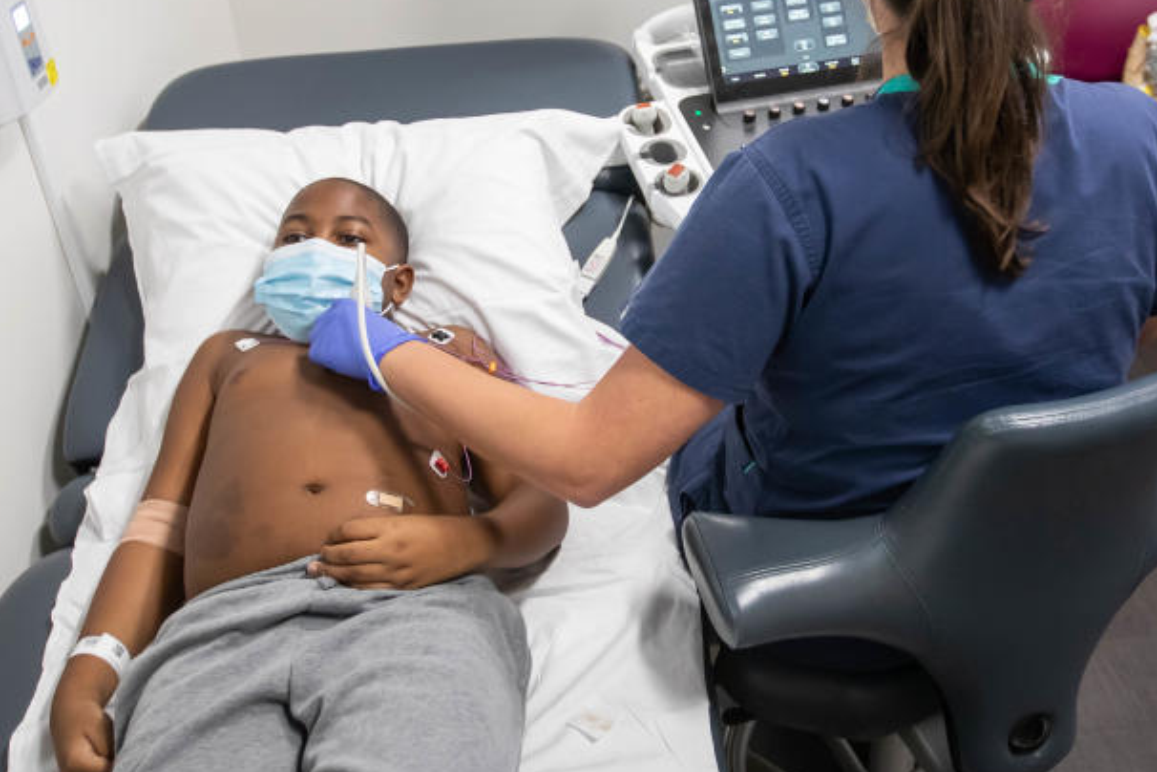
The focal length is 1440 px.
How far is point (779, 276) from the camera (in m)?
1.101
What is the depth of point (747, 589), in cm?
111.4
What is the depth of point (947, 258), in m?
1.114
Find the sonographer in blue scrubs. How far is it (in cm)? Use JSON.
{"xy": [877, 228], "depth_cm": 110.3}
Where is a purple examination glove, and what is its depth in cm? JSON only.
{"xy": [348, 341], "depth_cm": 135.5}
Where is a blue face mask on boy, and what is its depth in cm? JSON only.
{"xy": [312, 283], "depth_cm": 145.1}
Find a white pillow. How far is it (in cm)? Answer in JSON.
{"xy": [415, 169], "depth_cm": 176.6}
